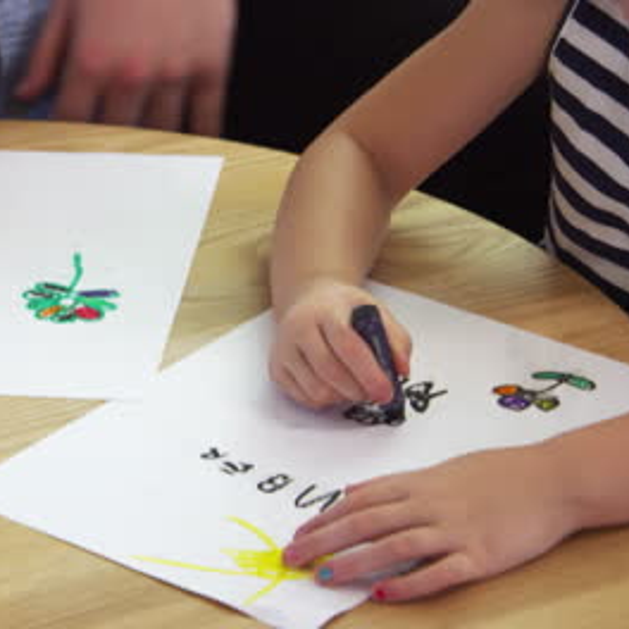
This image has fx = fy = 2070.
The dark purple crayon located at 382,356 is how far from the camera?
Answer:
approx. 1096 millimetres
